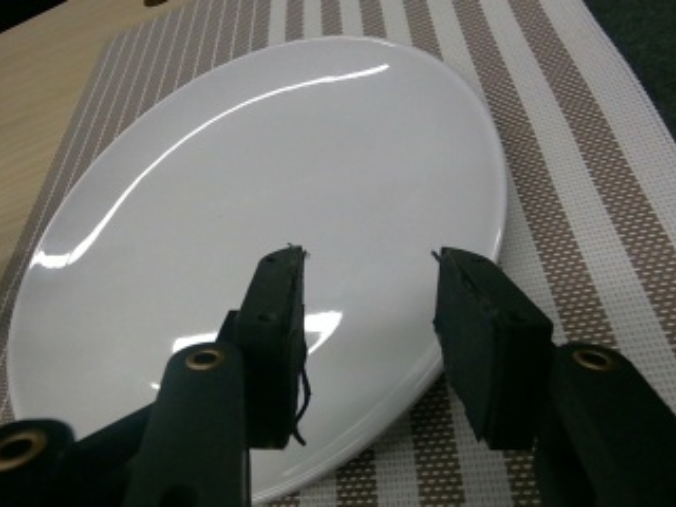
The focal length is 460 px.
[request] how far between the spot at x=541, y=252 and the spot at x=412, y=106
Give it in millimetres.
[reply] 74
[request] Would you say the spot at x=412, y=106 sits under 100mm away from the camera? Yes or no?
[reply] No.
[request] In three-dimensional space, how far apart are the spot at x=81, y=70 and the spot at x=83, y=353, in millimetres?
[reply] 269
[request] How much greater is the camera distance to the spot at x=81, y=70 than to the spot at x=286, y=484, in millimetres?
[reply] 236
[request] Okay, the spot at x=541, y=252 versus the spot at x=83, y=353: which one's closer to the camera?
[reply] spot at x=541, y=252
[request] Calculate the distance from the spot at x=159, y=256 to the spot at x=286, y=484. Give it in millimetres.
[reply] 117
